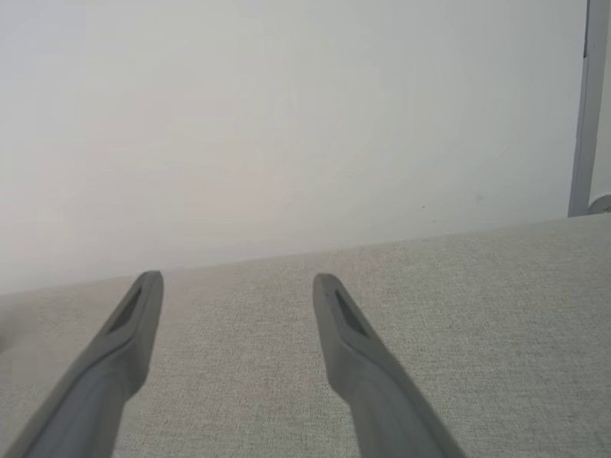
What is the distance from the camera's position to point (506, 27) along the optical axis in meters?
0.430

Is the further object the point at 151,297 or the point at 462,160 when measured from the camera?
the point at 462,160

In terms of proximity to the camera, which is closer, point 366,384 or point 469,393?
point 366,384

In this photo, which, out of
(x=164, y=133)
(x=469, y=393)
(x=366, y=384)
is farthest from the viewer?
(x=164, y=133)

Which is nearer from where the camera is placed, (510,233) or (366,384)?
(366,384)

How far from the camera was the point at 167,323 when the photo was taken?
0.315m

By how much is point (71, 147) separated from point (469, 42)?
1.648ft

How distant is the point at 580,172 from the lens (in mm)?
510

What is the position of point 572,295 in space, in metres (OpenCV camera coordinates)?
(0.165, 0.041, 0.270)

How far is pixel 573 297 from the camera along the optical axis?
26.8 centimetres

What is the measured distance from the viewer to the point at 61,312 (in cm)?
37.0

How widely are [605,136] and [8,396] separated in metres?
0.676

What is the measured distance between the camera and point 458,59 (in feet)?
1.445

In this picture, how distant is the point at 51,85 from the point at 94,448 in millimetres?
519

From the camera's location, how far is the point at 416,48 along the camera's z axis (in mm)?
434

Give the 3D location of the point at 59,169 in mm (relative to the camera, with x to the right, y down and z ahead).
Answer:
(-349, -85, 484)

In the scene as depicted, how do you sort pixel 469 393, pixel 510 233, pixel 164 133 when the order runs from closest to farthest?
1. pixel 469 393
2. pixel 510 233
3. pixel 164 133

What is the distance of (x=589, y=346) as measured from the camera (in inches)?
9.18

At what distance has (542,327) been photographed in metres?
0.249

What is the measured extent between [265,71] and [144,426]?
1.241 feet

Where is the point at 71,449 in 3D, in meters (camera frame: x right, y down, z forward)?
(-0.039, 0.037, 0.058)

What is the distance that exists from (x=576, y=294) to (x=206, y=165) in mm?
389

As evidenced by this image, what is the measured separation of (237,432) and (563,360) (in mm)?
180
